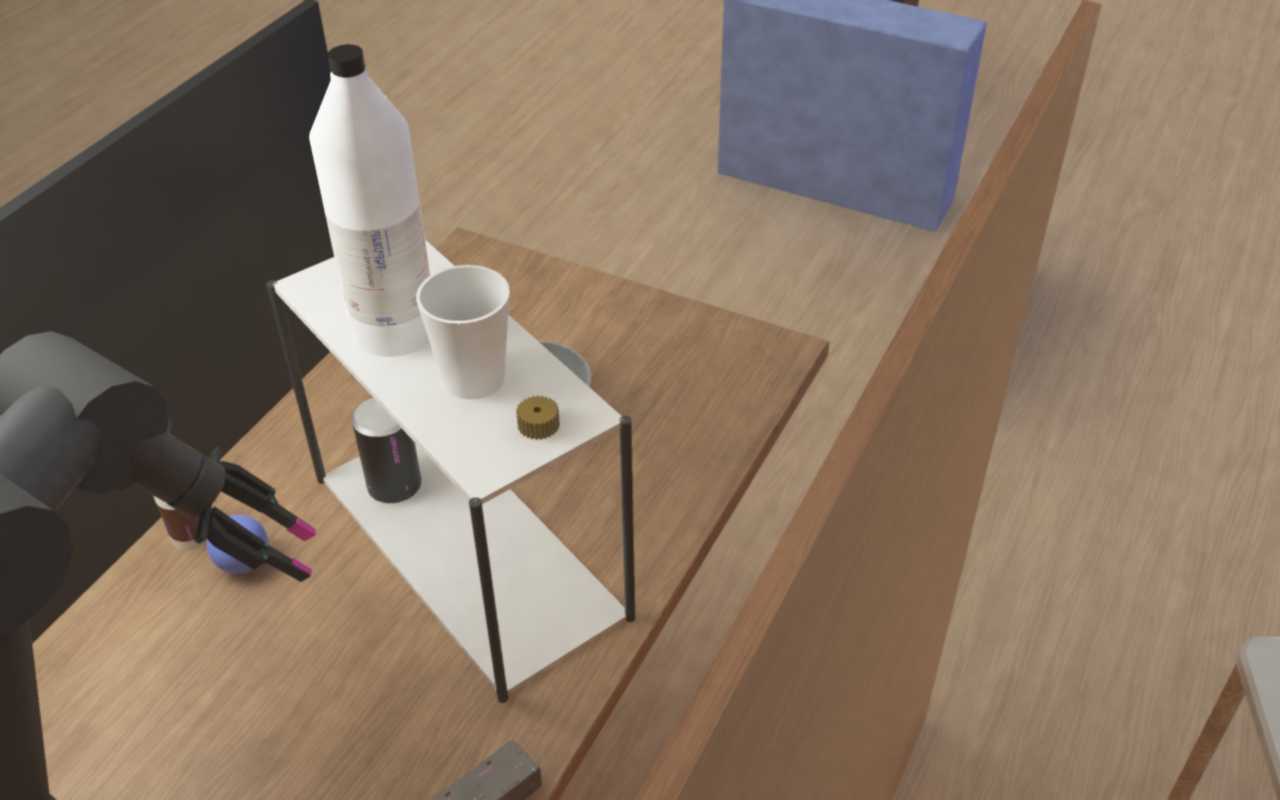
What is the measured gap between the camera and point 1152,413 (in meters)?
2.782

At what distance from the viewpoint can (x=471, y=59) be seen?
3.902m

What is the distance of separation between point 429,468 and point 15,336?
0.505m

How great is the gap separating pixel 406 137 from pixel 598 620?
0.569 meters

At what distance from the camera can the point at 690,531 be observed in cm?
155.1

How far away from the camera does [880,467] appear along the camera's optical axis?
980 millimetres

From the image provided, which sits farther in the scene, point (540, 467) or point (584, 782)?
point (584, 782)

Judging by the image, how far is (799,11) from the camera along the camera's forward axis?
305.1cm

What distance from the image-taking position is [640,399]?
1.716 m

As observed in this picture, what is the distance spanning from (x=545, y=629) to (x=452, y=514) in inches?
8.12

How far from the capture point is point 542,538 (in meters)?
1.535

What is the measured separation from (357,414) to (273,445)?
20.7 cm

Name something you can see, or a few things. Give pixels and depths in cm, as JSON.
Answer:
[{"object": "can", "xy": [385, 454], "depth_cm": 151.4}, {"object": "gear", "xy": [538, 417], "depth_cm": 122.4}]

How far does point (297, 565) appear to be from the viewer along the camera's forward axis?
51.28 inches

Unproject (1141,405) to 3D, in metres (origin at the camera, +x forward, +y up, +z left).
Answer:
(2.800, -0.012, -1.064)

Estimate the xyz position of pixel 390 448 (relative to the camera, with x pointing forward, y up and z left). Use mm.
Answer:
(1510, -55, 285)

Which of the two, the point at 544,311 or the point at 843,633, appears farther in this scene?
the point at 544,311

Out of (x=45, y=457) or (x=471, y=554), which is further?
(x=471, y=554)
